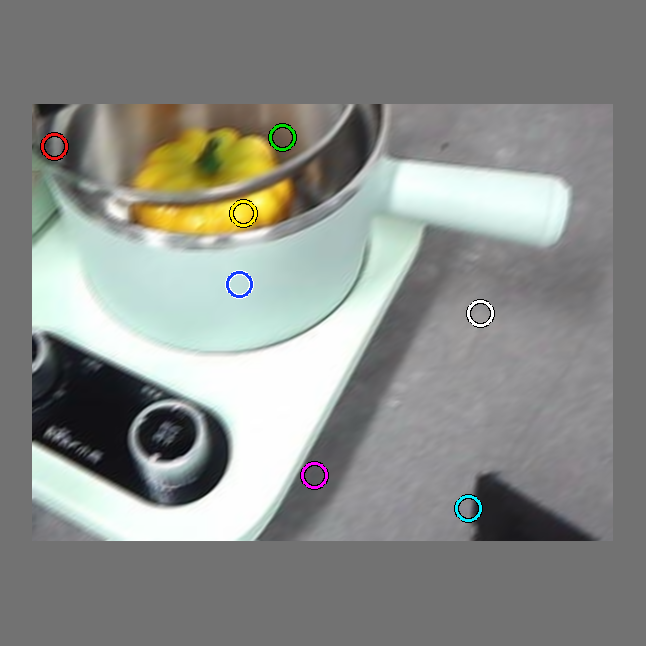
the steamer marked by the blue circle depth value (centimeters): 31.7
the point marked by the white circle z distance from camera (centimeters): 45.2
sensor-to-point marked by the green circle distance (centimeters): 37.7
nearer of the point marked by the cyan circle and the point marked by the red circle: point marked by the red circle
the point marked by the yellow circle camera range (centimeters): 32.4
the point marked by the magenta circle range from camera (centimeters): 38.7
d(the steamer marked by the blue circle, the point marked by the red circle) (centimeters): 10.4
